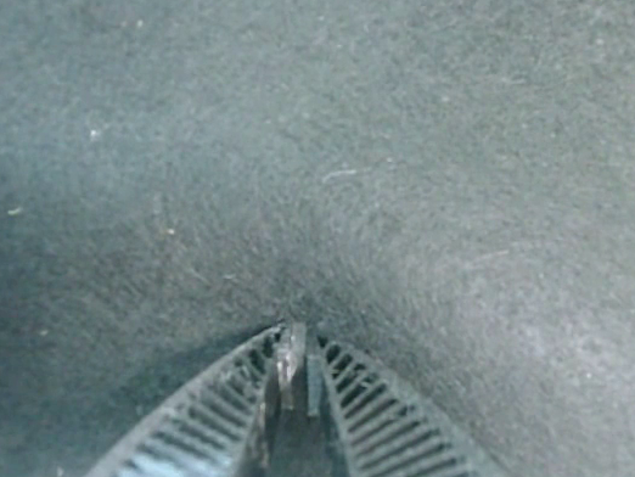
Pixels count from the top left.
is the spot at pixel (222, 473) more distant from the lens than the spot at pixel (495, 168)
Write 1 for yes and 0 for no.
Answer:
0
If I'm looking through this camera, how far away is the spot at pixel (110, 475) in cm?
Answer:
8.8 cm.
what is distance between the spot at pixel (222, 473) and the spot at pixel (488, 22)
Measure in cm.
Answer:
10.6 cm.
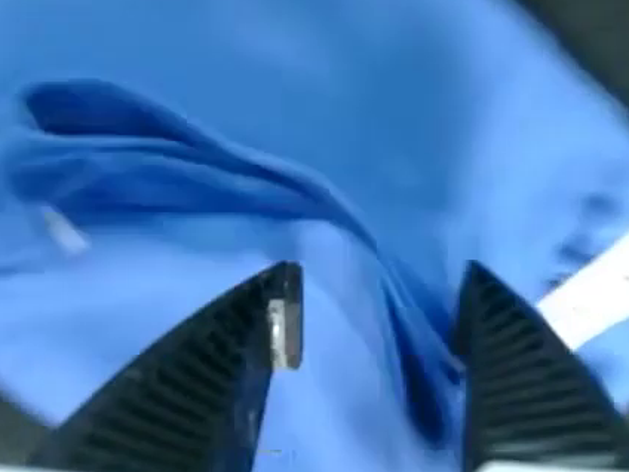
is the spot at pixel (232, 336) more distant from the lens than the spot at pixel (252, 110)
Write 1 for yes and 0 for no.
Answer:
0
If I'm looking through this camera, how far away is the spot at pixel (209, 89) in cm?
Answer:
14.2 cm.
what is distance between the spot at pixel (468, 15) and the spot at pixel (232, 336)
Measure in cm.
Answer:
7.8 cm.
